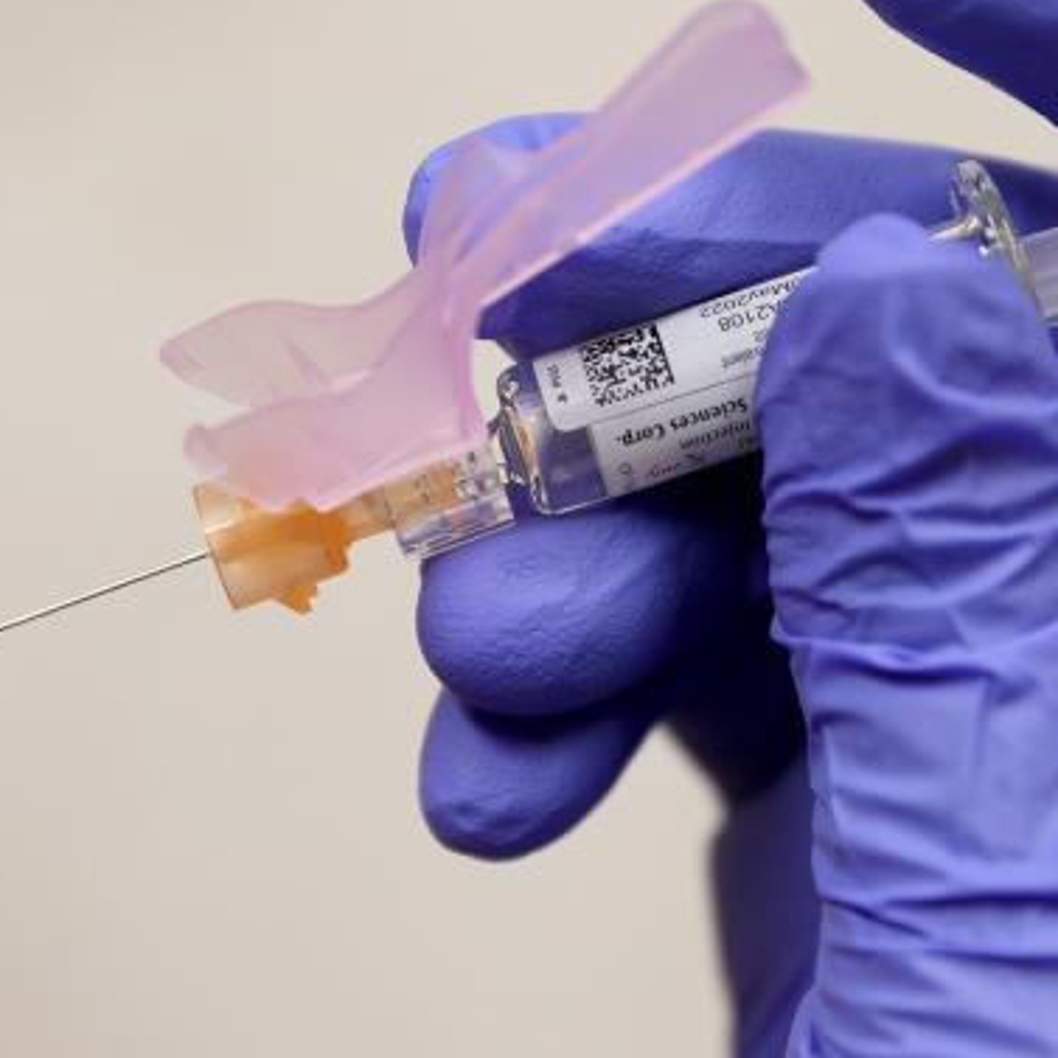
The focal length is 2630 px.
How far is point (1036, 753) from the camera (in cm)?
19.9
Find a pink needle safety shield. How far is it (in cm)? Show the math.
Location: (470, 256)
Opposite edges: (206, 475), (778, 32)
Apparent size = √((778 - 206)² + (475 - 32)²) = 723 px
True size ≈ 5.5 cm
Distance = focal length · true size / apparent size = 2630 · 5.5 / 723 = 20.0 cm
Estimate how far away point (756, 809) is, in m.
0.262
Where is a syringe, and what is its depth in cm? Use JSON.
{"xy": [686, 397], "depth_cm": 20.8}
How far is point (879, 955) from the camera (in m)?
0.202
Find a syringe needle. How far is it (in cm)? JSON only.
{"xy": [43, 613], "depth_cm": 19.9}
